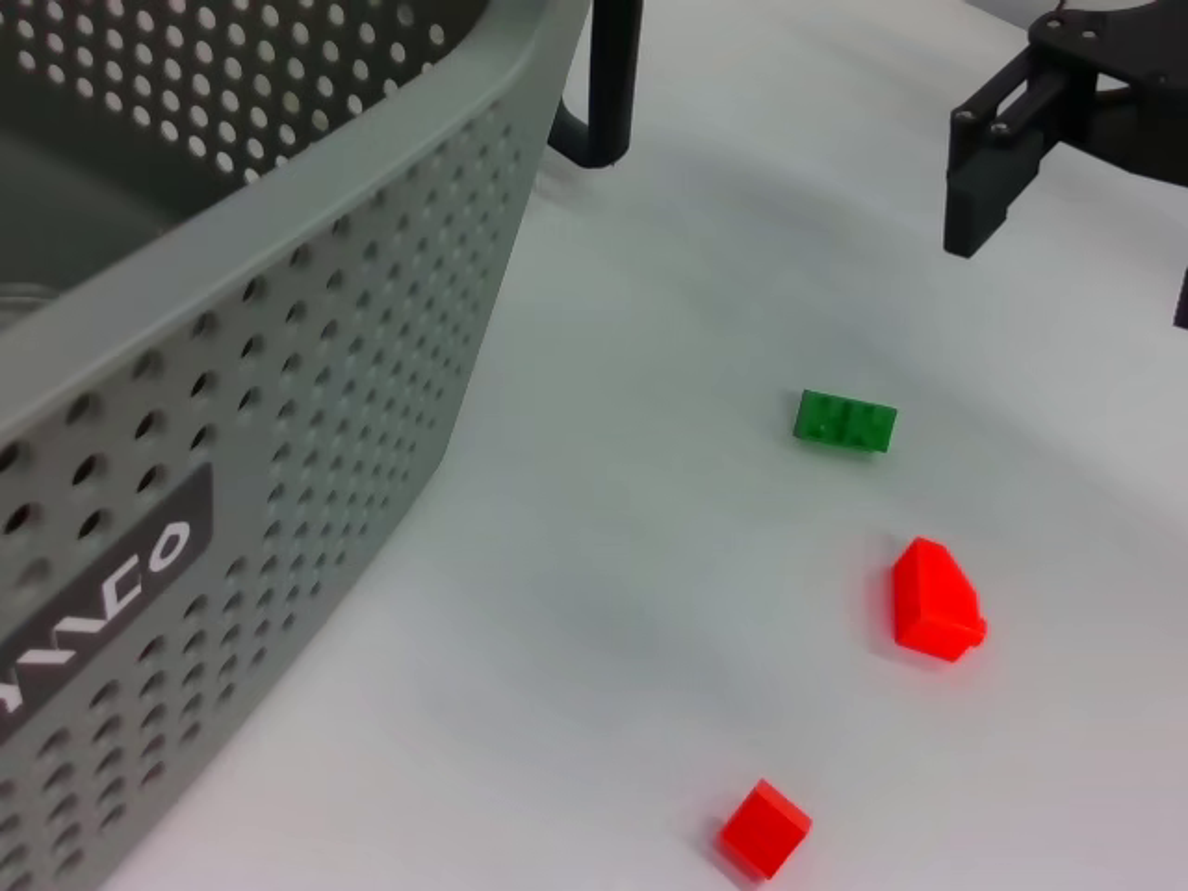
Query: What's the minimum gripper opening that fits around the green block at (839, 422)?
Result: 16 millimeters.
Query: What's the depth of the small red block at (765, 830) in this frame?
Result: 267 millimeters.
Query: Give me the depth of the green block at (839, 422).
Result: 385 millimeters.
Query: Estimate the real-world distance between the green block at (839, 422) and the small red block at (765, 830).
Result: 161 millimeters.
